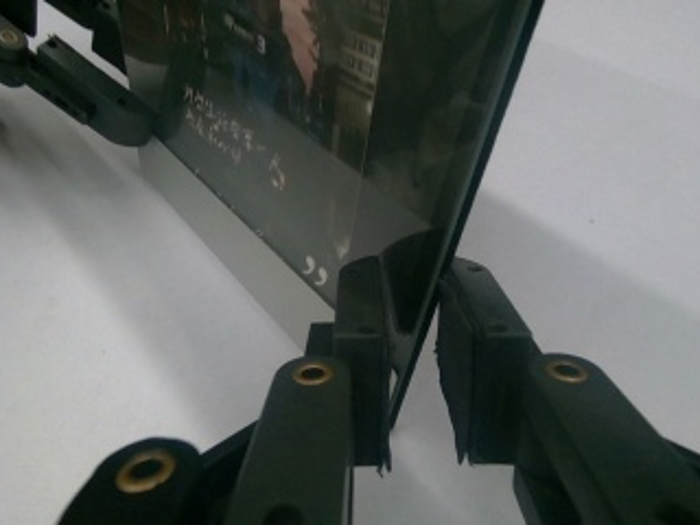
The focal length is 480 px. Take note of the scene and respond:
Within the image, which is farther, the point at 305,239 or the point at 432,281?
the point at 305,239

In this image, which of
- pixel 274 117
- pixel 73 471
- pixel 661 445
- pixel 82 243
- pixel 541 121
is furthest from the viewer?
pixel 541 121

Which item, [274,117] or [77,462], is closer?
[274,117]

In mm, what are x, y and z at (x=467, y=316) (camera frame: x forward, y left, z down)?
(78, -19, 9)

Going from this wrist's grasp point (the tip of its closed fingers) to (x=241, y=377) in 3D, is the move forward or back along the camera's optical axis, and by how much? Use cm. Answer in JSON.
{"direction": "forward", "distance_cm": 3.7}

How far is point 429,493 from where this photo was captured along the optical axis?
0.124 m

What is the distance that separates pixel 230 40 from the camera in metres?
0.111

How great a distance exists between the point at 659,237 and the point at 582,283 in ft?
0.136

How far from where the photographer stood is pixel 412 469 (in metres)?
0.128

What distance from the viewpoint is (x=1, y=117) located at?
0.250 m

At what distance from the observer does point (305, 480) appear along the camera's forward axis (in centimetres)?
5.0

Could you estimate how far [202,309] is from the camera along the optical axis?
0.546ft

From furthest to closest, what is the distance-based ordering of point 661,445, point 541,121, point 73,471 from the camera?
point 541,121 → point 73,471 → point 661,445

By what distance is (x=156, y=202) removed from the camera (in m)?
0.203

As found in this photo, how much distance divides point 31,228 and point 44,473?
0.347 ft

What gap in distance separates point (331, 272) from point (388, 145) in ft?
0.128

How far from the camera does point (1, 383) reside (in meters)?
0.152

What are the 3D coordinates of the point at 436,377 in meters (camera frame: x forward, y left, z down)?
(0.145, -0.027, 0.035)

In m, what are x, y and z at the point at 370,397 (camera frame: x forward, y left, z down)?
(0.074, -0.003, 0.021)

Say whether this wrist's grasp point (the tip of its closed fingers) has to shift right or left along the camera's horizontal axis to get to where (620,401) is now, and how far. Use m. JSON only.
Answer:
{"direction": "right", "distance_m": 0.021}

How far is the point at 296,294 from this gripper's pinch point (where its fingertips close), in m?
0.038

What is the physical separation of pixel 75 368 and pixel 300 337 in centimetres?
7.3

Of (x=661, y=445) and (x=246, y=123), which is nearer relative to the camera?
(x=661, y=445)

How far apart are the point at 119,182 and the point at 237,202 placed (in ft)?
0.300

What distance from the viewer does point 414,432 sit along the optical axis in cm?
13.5

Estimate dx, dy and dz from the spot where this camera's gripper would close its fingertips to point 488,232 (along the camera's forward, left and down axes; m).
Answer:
(0.071, -0.041, -0.018)

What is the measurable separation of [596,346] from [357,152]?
0.358 ft
